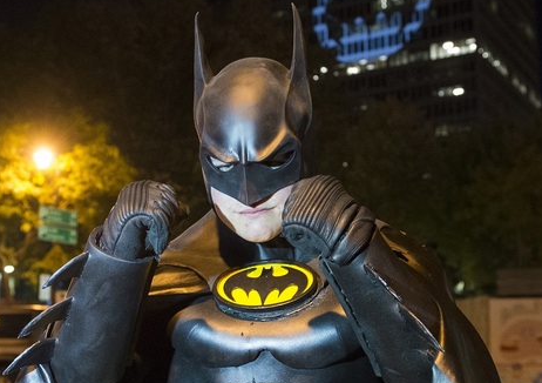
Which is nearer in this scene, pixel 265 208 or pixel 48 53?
pixel 265 208

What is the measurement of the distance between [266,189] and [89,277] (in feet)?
1.97

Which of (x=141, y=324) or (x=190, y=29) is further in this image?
(x=190, y=29)

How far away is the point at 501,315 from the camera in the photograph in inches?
679

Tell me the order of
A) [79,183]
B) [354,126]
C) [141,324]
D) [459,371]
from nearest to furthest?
1. [459,371]
2. [141,324]
3. [79,183]
4. [354,126]

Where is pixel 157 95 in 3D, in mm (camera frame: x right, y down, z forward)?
(-2944, -2489, 22570)

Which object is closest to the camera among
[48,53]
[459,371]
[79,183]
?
[459,371]

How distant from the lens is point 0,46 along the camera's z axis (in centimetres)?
2453

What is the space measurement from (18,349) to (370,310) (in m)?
14.2

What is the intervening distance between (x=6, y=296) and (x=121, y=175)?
4.47 metres

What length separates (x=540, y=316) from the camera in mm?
16809

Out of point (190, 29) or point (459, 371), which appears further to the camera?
point (190, 29)

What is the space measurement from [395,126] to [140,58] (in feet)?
49.8

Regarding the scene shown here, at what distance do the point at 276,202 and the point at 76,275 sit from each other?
630 mm

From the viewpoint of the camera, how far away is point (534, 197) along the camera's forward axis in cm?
3251

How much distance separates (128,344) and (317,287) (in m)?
0.58

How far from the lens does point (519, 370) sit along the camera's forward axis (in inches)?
676

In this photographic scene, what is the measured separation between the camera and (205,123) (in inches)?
105

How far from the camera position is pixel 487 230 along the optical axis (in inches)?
1322

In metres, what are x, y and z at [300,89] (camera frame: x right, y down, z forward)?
(0.10, -0.33, 2.81)

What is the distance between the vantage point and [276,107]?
8.70 feet

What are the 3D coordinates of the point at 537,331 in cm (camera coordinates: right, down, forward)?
(526, 276, 1679)

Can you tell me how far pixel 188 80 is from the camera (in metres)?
22.6
